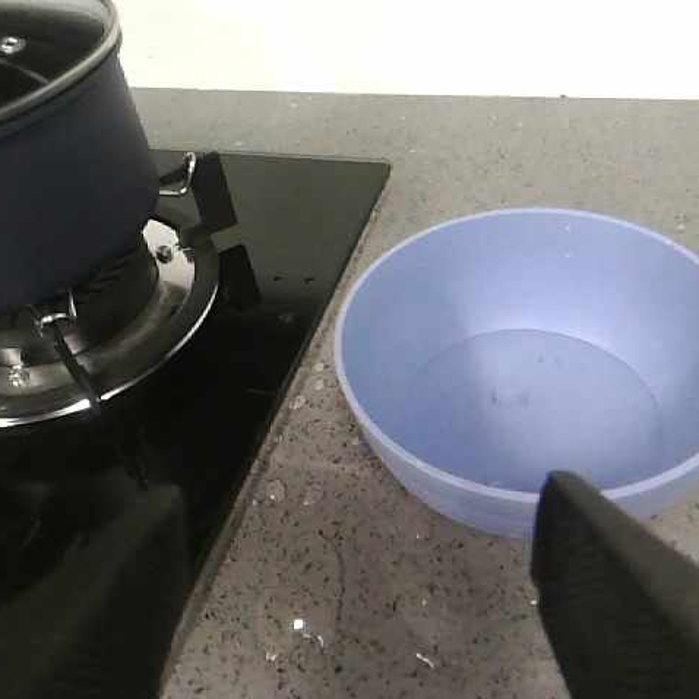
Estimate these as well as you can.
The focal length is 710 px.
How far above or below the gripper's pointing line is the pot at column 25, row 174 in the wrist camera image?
Go 3.1 centimeters up.
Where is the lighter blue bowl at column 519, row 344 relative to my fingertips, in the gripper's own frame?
Move the gripper 7.3 centimeters right, 4.7 centimeters down and 20.5 centimeters forward.
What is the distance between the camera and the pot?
Estimated at 27.8 centimeters.
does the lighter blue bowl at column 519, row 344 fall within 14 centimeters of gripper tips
no
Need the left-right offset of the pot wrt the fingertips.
Close to 12.8 centimeters left.
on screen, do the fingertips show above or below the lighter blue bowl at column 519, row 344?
The fingertips appear below the lighter blue bowl at column 519, row 344 in the picture.
